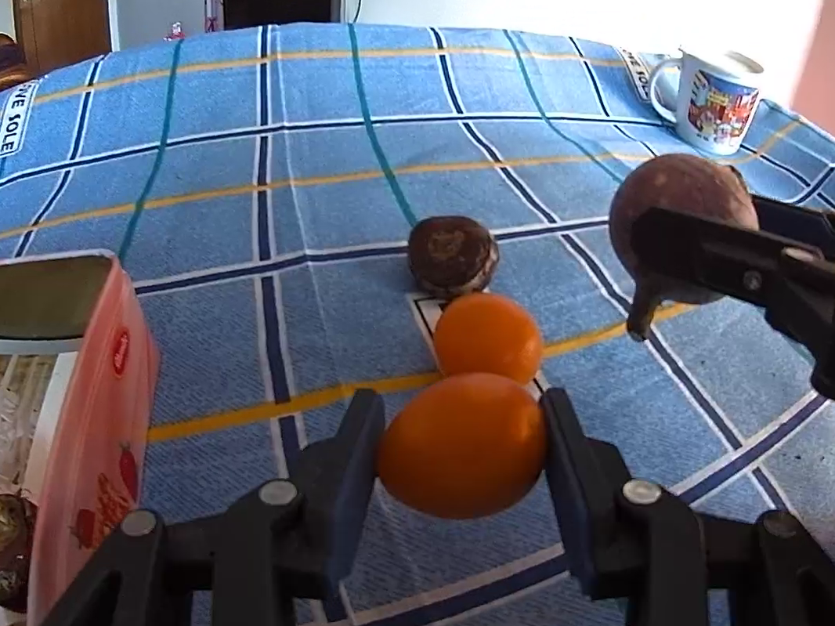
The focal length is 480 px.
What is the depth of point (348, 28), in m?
0.38
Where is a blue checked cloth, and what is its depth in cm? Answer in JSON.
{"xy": [223, 184], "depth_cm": 26.1}
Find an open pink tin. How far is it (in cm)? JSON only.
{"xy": [106, 372], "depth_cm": 11.1}
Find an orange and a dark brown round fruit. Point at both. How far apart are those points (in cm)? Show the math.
Orange: at (464, 444), depth ≈ 9.4 cm
Dark brown round fruit: at (452, 255), depth ≈ 19.8 cm
Difference in the image plane ≈ 4.4 cm
Depth difference = 19.8 - 9.4 = 10.4 cm
Distance = sqrt(difference in the image plane^2 + depth difference^2) = sqrt(4.4^2 + 10.4^2) = 11.3 cm
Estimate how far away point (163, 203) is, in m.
0.24
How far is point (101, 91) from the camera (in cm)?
28.5
